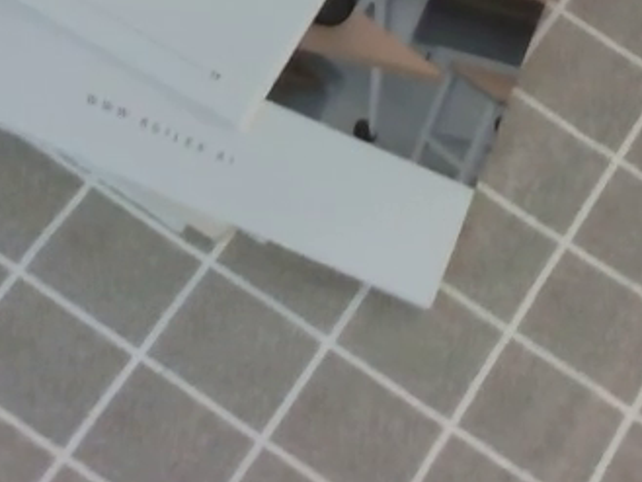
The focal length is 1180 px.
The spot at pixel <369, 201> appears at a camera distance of 40.9cm.
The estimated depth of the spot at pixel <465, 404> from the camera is 40.3cm.
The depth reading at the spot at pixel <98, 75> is 40.2cm.
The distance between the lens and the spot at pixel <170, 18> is 40.9cm.
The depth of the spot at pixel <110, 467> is 37.8cm.
